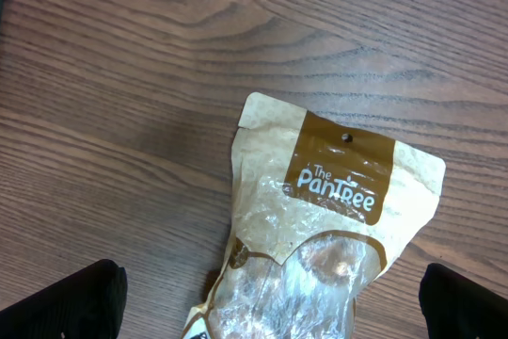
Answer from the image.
1. Gripper aimed at the packet at (338, 187), within 0.03 m? Return JSON.
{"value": false}
